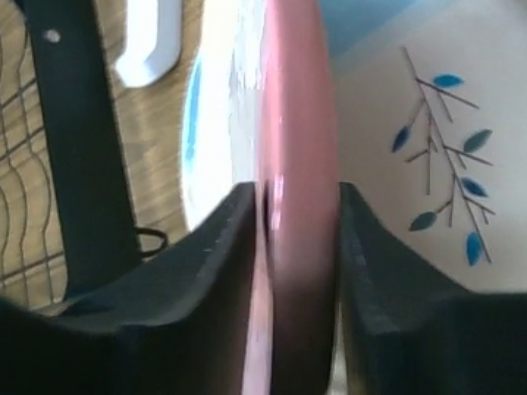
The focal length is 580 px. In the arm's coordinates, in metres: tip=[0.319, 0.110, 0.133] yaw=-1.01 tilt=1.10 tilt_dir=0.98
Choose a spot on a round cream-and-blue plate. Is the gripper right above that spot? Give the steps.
Round cream-and-blue plate: at (469, 125)
Spot straight below the gripper: (456, 186)
Gap right in the image ≈ 0.006 m
Gap up in the image ≈ 0.023 m
Image right, in the arm's axes = (cos(yaw), sin(yaw)) = (cos(-1.01), sin(-1.01)) = (0.532, -0.847)
Image up, in the arm's axes = (-sin(yaw), cos(yaw)) = (0.847, 0.532)
Move = gap right · image right + gap up · image up = 0.006 · (0.532, -0.847) + 0.023 · (0.847, 0.532) = (0.023, 0.007) m
Goal = tip + move = (0.319, 0.110) + (0.023, 0.007) = (0.342, 0.117) m
Length of the move = √(0.023² + 0.007²) = 0.024 m
Lined up (within 0.02 m)? 0.024 ≥ 0.02, so no
